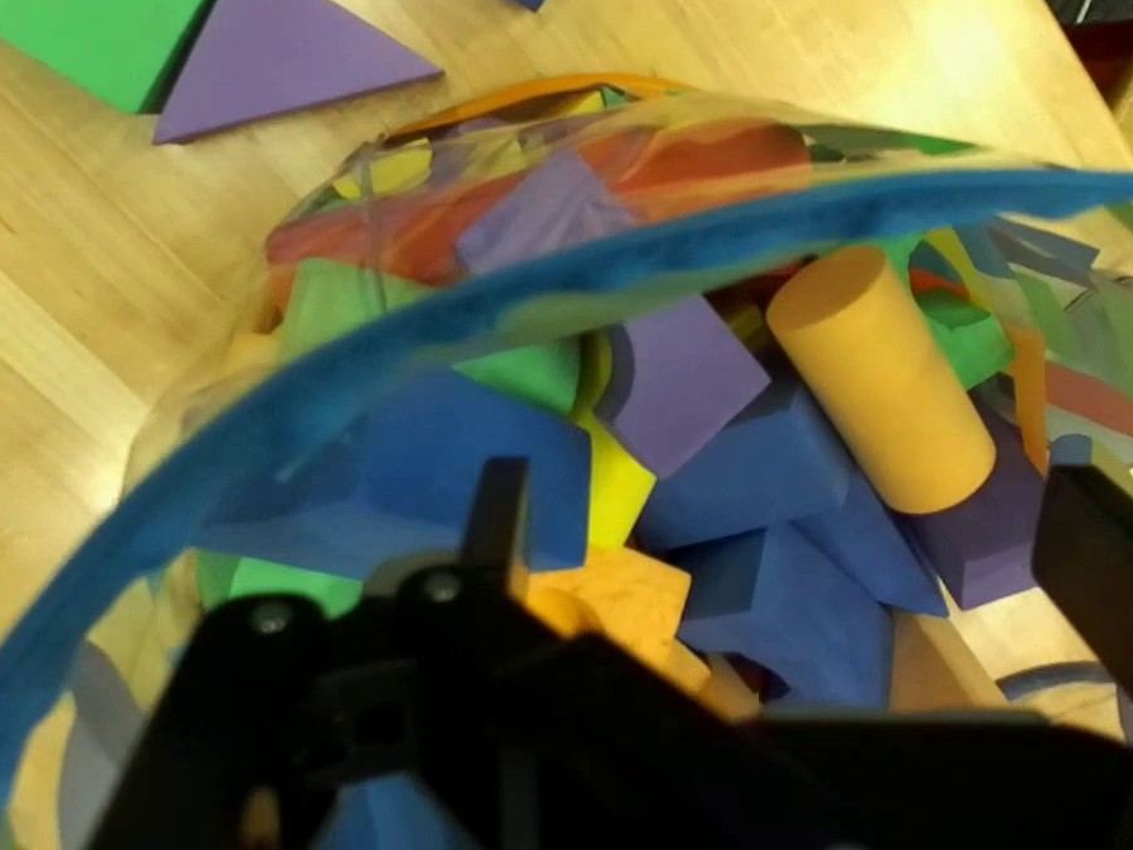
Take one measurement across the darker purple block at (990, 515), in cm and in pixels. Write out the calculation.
Real size ≈ 4.8 cm
Edge pixels: (945, 583), (1028, 460)
Size in the image = √((1028 - 945)² + (583 - 460)²) = 148 px
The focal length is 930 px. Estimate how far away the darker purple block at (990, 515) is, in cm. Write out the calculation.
Distance = focal length × real size / size in the image = 930 × 4.8 / 148 = 30.2 cm
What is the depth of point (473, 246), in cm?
21.3
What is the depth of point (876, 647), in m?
0.312
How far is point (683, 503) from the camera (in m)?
0.287
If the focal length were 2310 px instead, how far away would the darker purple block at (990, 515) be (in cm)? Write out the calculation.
Distance = focal length × real size / size in the image = 2310 × 4.8 / 148 = 74.9 cm
